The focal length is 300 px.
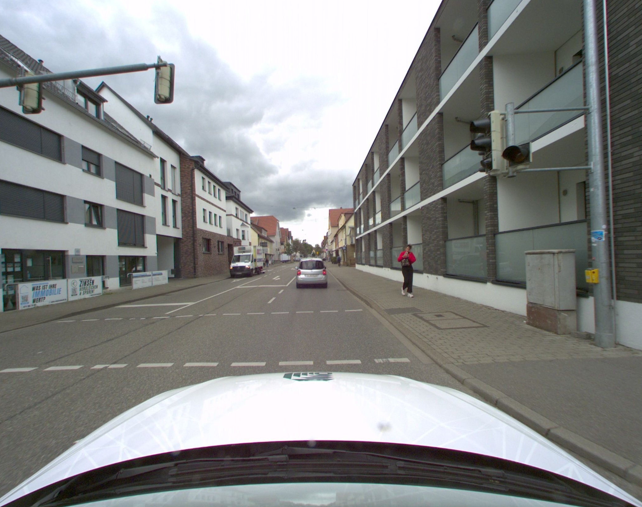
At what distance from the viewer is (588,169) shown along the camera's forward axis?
453cm

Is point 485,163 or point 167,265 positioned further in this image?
point 167,265

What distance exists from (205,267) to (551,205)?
25634 millimetres

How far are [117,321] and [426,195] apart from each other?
11228mm

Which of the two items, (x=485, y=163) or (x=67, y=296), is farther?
(x=67, y=296)

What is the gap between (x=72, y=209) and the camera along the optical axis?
13688 mm

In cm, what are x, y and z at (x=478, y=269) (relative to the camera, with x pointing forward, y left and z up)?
(854, -433, -46)

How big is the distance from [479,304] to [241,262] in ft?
73.2

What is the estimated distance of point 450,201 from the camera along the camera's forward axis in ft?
37.8

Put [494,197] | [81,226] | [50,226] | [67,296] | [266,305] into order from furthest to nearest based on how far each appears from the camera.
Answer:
[81,226], [50,226], [67,296], [266,305], [494,197]

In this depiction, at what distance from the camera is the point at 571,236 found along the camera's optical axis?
17.8ft

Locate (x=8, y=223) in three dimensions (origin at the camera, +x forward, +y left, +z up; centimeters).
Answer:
(1070, 1187, 113)

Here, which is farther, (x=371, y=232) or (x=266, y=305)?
(x=371, y=232)

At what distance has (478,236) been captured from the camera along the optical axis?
843cm

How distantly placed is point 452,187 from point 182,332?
8740 millimetres

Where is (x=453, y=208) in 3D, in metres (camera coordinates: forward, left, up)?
(11.55, -4.91, 1.64)

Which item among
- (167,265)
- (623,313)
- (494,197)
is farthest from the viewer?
(167,265)

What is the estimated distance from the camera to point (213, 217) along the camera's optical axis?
99.0ft

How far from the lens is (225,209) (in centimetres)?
3471

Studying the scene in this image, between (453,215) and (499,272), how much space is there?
4424 mm

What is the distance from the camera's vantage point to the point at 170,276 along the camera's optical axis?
82.2 ft

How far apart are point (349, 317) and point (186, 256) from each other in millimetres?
21993

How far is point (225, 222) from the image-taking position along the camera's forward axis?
34.6 meters
